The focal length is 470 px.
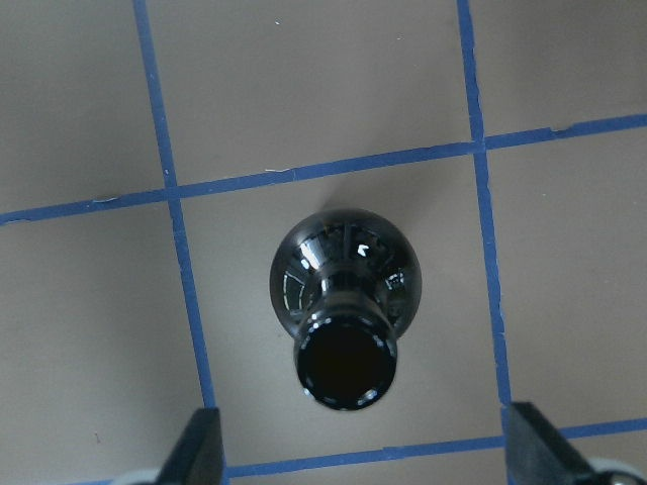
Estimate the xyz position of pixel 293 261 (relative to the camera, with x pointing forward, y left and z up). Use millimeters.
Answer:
(210, 16, -10)

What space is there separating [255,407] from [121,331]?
128mm

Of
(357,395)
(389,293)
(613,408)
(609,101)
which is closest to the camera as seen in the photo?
(357,395)

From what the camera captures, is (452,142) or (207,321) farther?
(207,321)

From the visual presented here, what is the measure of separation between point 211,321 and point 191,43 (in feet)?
0.719

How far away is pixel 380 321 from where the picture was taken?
124 mm

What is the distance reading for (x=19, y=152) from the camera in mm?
375

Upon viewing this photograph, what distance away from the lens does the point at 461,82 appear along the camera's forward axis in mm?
351

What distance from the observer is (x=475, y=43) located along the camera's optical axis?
34.7cm

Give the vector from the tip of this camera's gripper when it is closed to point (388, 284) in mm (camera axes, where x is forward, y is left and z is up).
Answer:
(43, -15, 40)

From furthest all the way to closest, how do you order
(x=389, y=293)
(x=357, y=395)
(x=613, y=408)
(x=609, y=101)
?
(x=613, y=408)
(x=609, y=101)
(x=389, y=293)
(x=357, y=395)

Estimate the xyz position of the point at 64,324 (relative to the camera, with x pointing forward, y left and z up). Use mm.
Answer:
(390, 222, -72)

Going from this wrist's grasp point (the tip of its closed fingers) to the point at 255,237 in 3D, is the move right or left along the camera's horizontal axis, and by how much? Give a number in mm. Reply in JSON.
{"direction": "left", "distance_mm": 70}

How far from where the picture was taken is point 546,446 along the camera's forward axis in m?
0.119

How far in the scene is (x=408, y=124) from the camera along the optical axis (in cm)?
35.6

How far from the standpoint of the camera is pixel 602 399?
0.373m

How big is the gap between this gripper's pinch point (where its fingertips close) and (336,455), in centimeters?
25.9

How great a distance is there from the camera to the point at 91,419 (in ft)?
1.307

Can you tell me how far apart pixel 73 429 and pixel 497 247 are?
388mm

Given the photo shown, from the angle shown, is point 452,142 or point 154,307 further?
point 154,307

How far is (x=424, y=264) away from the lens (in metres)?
0.368

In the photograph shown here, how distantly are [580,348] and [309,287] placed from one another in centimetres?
27.8

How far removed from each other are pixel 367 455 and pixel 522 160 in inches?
10.55

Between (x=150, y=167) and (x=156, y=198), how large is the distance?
0.082 ft

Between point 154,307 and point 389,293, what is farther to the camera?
point 154,307

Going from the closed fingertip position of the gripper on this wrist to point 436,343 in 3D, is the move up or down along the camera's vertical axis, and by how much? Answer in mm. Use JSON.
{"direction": "down", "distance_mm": 23}

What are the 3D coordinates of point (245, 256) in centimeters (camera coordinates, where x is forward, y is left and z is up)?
(37.5, 6.8, -1.4)
